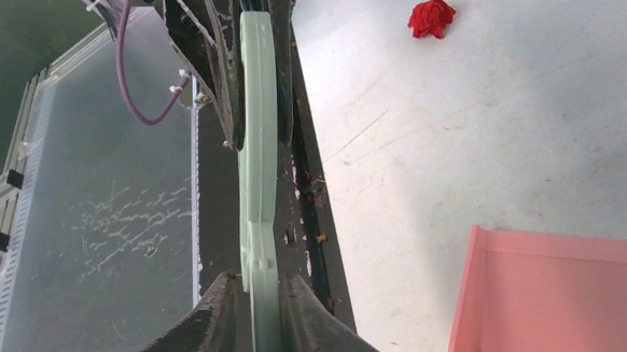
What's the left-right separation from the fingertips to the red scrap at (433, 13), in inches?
6.0 right
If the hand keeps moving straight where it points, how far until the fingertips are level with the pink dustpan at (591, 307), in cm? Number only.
5.5
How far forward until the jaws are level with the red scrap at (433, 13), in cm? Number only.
32.7
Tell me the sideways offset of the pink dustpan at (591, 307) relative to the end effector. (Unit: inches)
7.7 right
